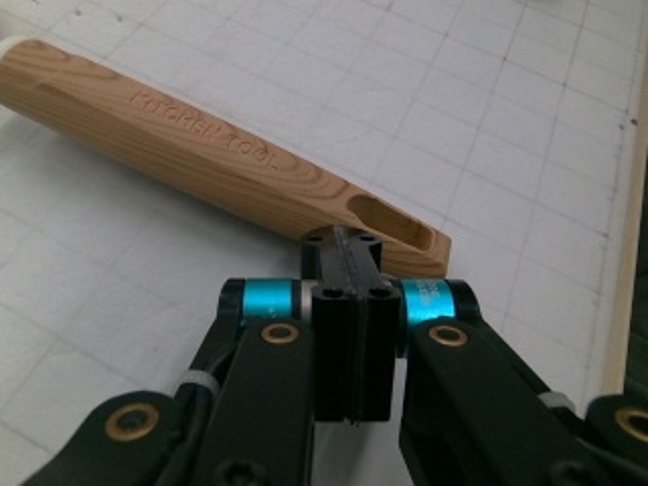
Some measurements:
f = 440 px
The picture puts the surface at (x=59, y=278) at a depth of 0.104 metres.
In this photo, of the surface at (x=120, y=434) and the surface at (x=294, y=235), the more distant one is the surface at (x=294, y=235).
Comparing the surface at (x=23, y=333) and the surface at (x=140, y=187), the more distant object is the surface at (x=140, y=187).
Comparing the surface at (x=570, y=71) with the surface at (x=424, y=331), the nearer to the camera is the surface at (x=424, y=331).
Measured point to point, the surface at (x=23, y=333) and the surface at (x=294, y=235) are 0.067 metres apart.
